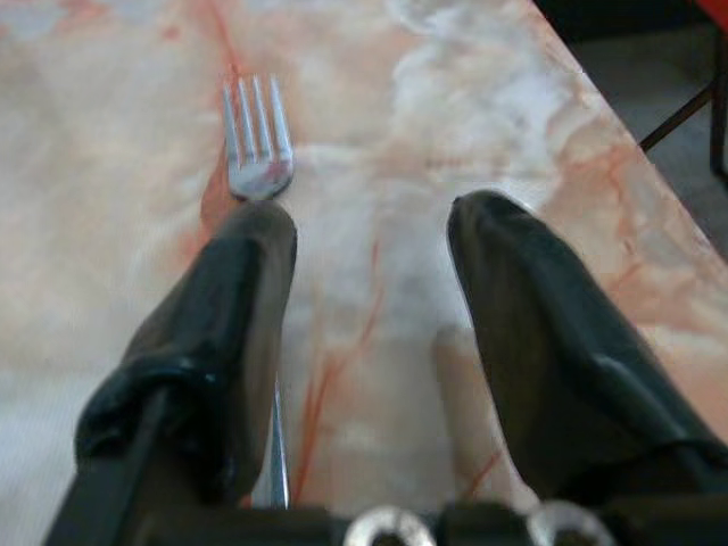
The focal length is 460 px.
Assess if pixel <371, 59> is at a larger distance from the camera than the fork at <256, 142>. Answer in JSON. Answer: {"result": true}
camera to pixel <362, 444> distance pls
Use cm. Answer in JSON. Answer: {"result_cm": 10.9}
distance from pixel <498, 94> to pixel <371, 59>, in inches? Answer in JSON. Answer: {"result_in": 2.5}
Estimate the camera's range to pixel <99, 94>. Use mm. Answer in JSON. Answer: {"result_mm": 218}
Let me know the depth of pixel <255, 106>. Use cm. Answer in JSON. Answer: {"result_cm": 19.7}
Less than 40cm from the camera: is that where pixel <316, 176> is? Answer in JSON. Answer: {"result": true}
